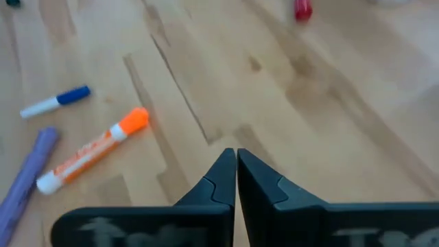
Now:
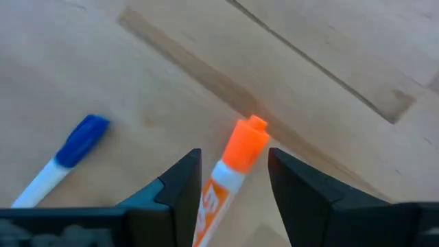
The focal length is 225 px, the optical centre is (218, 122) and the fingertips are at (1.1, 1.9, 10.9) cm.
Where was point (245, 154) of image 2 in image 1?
[132, 126]
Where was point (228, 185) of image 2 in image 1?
[114, 136]
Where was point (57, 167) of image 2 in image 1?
[55, 102]
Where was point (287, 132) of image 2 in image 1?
[159, 127]
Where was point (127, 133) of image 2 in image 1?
[95, 101]
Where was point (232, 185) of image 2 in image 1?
[115, 137]
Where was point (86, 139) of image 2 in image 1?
[77, 93]
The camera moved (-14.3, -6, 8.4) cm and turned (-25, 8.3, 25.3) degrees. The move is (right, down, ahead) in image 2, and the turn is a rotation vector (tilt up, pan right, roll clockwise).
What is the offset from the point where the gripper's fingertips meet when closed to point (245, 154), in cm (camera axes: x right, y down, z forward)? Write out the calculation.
Same point in image 1: (132, 126)
Lens distortion: small
Without the rotation = (132, 126) rotated by (25, -8.3, -25.3) degrees = (75, 73)
Parallax in x = 75 − 245 = -170 px
Pixels from centre = 75 − 218 = -143 px
Depth = (focal length × move right − pixels from centre × move ahead) / parallax = (225 × (-14.3) − (-143) × 8.4) / (-170) = (-3217.5 − (-1201.2)) / (-170) = -2016.3 / (-170) = 11.9 cm
Right of the camera = (x − centre x) × depth / focal length = (245 − 218) × 11.9 / 225 = 1.4 cm
Down from the camera = (y − centre y) × depth / focal length = (154 − 122) × 11.9 / 225 = 1.7 cm
Offset = (right, down, depth) − fingertips = (1.4, 1.7, 11.9) − (1.1, 1.9, 10.9) = (0.3, -0.2, 1.0) cm
Would the fingertips close on that exact spot? maybe
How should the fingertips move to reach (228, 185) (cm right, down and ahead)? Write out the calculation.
Same point in image 1: (114, 136)
Lens distortion: small
Without the rotation = (114, 136) rotated by (25, -8.3, -25.3) degrees = (64, 92)
Parallax in x = 64 − 228 = -164 px
Pixels from centre = 64 − 218 = -154 px
Depth = (focal length × move right − pixels from centre × move ahead) / parallax = (225 × (-14.3) − (-154) × 8.4) / (-164) = (-3217.5 − (-1293.6)) / (-164) = -1923.9 / (-164) = 11.7 cm
Right of the camera = (x − centre x) × depth / focal length = (228 − 218) × 11.7 / 225 = 0.5 cm
Down from the camera = (y − centre y) × depth / focal length = (185 − 122) × 11.7 / 225 = 3.3 cm
Offset = (right, down, depth) − fingertips = (0.5, 3.3, 11.7) − (1.1, 1.9, 10.9) = (-0.6, 1.4, 0.8) cm
Would the fingertips close on that exact spot? maybe
